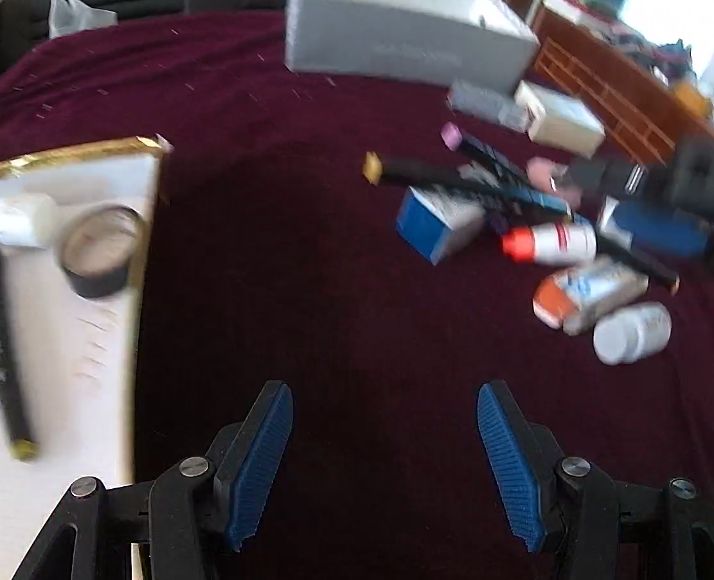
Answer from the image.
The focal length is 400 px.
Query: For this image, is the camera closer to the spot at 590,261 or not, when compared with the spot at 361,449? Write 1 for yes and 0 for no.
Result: 0
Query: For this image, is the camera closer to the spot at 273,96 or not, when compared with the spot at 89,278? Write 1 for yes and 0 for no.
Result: 0
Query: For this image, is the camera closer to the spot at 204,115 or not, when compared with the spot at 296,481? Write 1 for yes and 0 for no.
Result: 0
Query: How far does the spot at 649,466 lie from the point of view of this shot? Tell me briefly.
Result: 18.3 centimeters from the camera.
